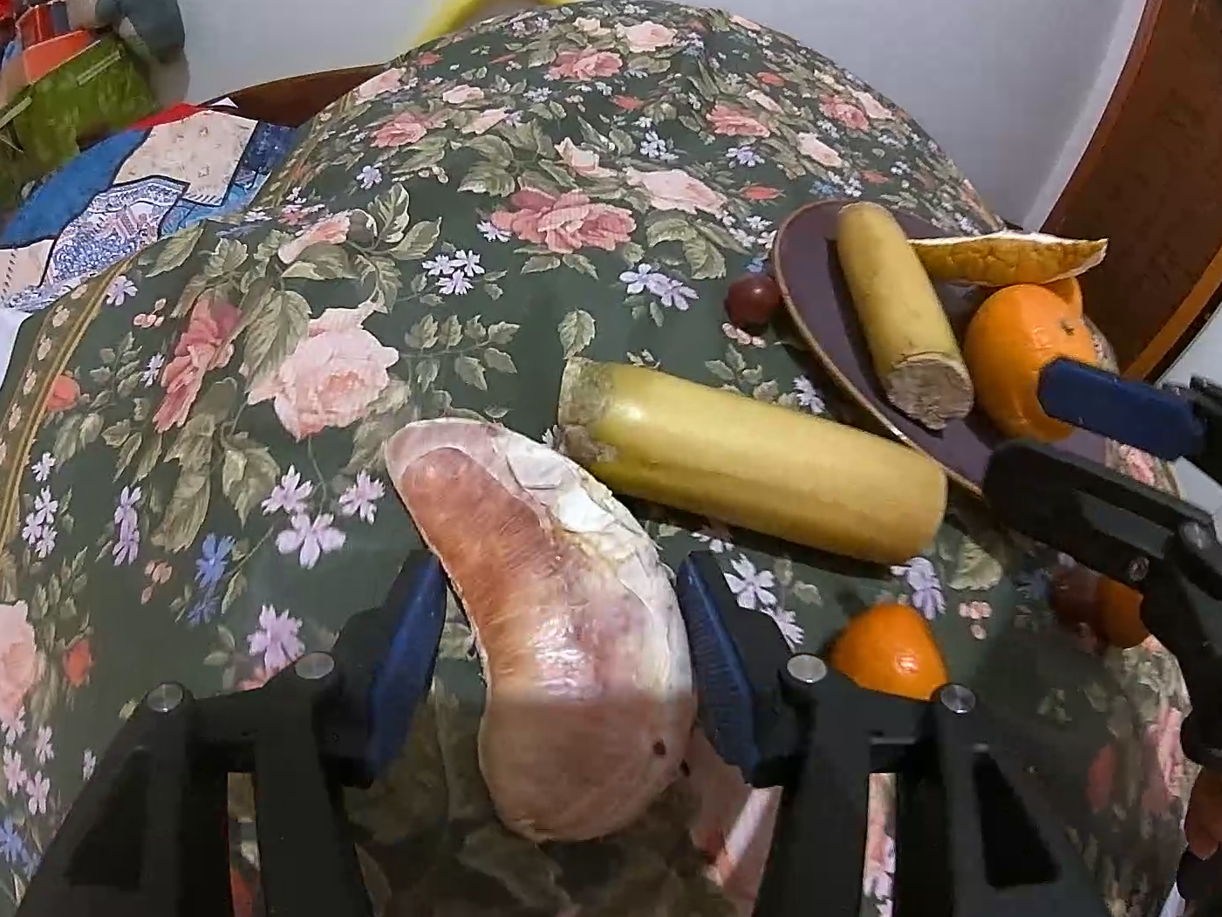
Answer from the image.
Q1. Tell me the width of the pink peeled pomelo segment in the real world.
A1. 0.042 m

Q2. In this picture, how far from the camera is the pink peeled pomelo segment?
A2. 0.098 m

